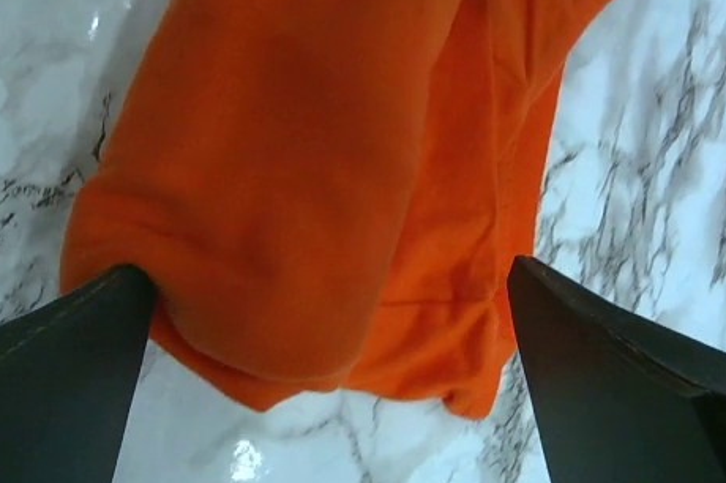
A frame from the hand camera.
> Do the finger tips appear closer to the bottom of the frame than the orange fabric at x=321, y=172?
yes
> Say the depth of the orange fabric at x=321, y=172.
15.0 cm
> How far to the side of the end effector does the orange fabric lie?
0.2 cm to the left
